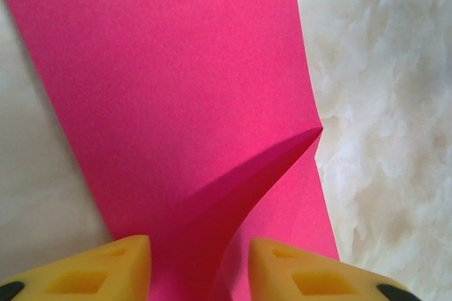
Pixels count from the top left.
Q: How far to the left or right of where the gripper is pointing is the paper @ (166, 45)? Round it.
A: Left: 1 cm
Q: How far does the TCP still need to travel forward to reach the level of the paper @ (166, 45)? Round it.
A: 3 cm
